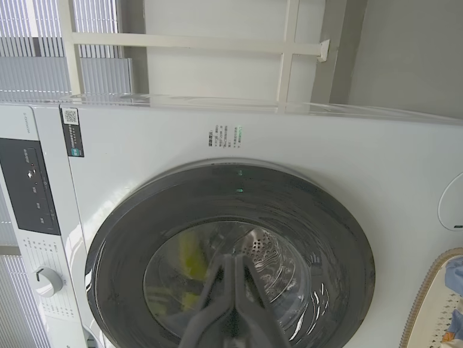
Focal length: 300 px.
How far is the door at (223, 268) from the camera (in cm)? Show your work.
Real span ≈ 42.9 cm
Endpoints: (85, 272), (373, 264)
Apparent span = √((373 - 85)² + (272 - 264)²) = 288 px
Distance from the camera = focal length × real span / apparent span = 300 × 42.9 / 288 = 44.7 cm
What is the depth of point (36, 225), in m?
0.47
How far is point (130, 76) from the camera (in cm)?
116.3
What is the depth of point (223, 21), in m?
1.09
